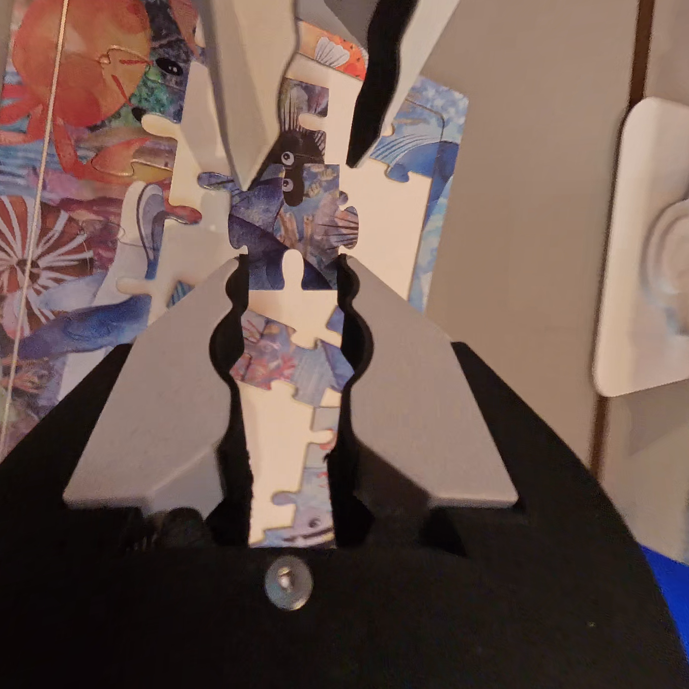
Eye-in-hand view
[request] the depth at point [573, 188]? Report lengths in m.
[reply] About 0.296 m.
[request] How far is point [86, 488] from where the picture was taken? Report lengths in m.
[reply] About 0.061 m.
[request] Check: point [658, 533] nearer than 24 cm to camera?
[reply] No.
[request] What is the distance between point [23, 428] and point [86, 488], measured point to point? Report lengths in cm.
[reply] About 13.1 cm.
